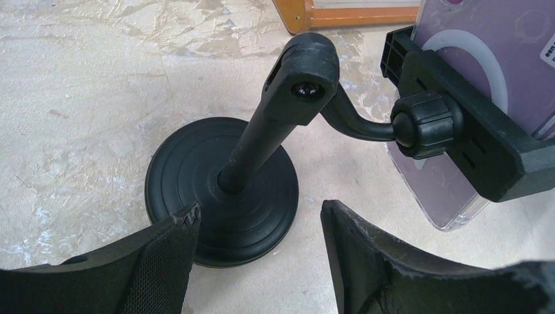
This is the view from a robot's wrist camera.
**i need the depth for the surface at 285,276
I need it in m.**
0.207 m from the camera.

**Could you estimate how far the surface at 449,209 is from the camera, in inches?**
Roughly 5.6 in from the viewpoint.

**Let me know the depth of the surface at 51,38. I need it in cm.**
20.9 cm from the camera.

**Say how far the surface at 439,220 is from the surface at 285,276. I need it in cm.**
Looks like 11.3 cm.

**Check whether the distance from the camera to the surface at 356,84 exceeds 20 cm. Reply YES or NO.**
YES

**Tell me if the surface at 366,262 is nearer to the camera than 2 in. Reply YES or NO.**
NO

